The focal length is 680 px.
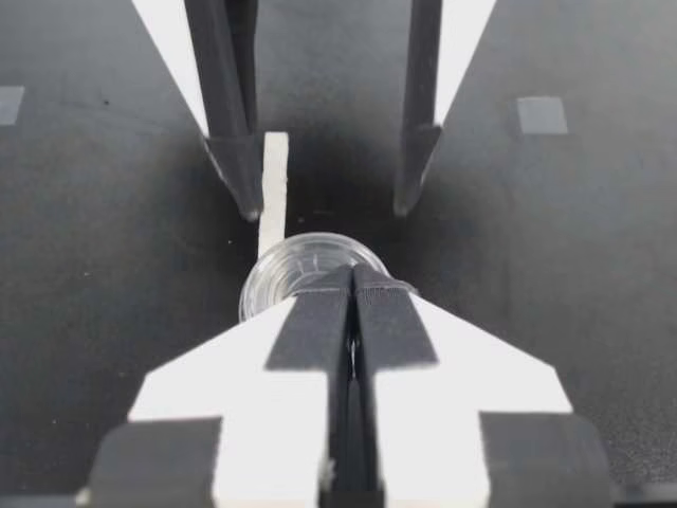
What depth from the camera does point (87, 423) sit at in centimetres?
20.5

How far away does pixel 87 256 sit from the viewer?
231mm

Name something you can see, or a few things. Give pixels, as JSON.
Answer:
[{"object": "cup", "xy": [288, 268]}]

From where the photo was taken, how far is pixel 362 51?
278 mm

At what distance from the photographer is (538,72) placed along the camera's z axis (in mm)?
277

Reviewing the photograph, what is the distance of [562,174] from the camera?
0.26 m

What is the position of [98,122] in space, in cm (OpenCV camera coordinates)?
(-9.9, -4.9, 25.6)

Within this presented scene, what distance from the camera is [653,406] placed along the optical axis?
0.22 meters

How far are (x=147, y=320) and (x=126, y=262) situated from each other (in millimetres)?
23

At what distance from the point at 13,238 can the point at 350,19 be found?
0.519 ft

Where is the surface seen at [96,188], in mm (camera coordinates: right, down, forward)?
(-95, -22, 243)

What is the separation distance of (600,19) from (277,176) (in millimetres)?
160

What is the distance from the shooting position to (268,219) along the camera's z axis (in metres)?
0.24

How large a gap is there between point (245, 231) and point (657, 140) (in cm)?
16.4

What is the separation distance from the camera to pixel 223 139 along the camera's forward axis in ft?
0.49
